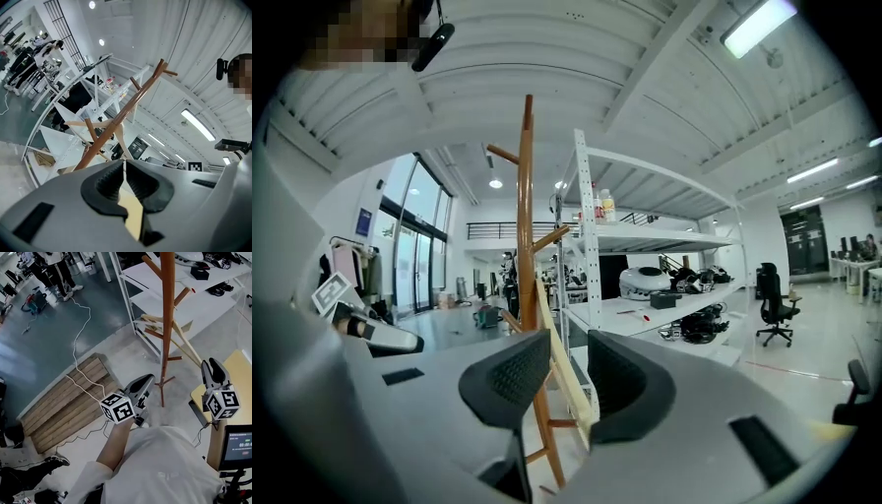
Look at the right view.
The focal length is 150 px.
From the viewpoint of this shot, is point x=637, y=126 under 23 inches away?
no
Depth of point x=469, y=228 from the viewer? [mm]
Point x=469, y=228 sits about 5372 millimeters away.
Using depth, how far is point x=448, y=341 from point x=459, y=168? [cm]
About 515.2 centimeters apart.
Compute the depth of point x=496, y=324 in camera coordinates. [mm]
It's 3036 millimeters away.
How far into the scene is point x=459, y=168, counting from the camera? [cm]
Close to 400.0 centimeters.
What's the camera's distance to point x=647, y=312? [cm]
About 70.4 centimeters from the camera.
